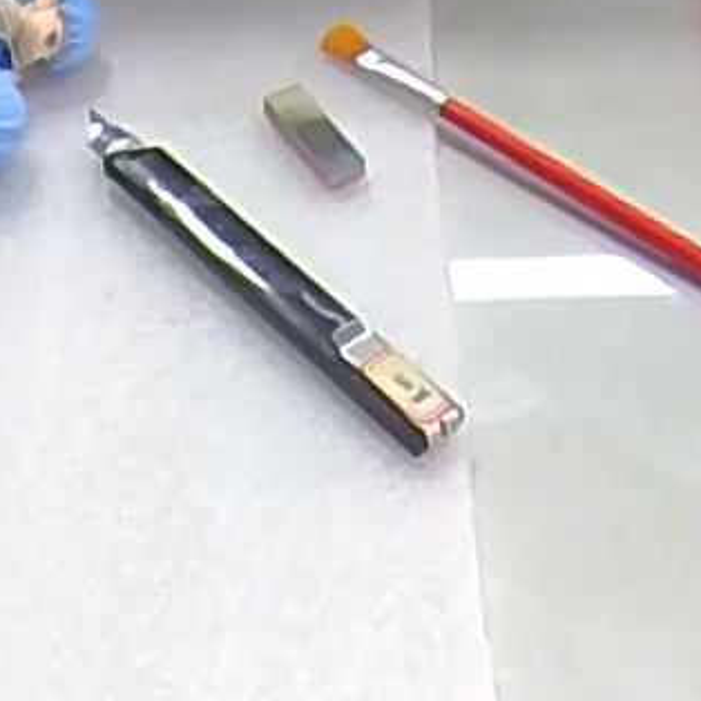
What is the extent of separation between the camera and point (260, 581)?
289 mm

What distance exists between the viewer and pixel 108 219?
1.174 ft

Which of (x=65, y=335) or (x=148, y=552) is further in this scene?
(x=65, y=335)

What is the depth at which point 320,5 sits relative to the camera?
1.352 feet

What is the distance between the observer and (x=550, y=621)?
290mm

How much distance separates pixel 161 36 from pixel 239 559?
18.4cm

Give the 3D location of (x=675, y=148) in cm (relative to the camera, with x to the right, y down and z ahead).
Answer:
(9.1, -5.7, 39.3)

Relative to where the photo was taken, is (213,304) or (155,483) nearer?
(155,483)

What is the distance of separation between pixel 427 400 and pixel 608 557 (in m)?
0.051

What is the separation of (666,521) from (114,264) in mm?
147

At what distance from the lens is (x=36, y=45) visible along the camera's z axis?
1.240ft

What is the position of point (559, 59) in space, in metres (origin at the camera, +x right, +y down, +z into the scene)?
(0.062, -0.087, 0.413)

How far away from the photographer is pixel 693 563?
30.1 centimetres

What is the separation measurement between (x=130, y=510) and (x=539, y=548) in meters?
0.089

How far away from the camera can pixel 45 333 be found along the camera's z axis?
1.083 ft

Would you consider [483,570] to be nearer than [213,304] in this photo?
Yes

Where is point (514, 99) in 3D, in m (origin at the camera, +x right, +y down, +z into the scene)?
(0.047, -0.073, 0.401)

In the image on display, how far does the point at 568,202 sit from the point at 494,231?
0.072 feet

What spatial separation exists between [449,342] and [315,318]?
3.4 centimetres

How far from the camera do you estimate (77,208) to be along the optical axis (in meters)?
0.360

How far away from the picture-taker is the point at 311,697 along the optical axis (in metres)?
0.274
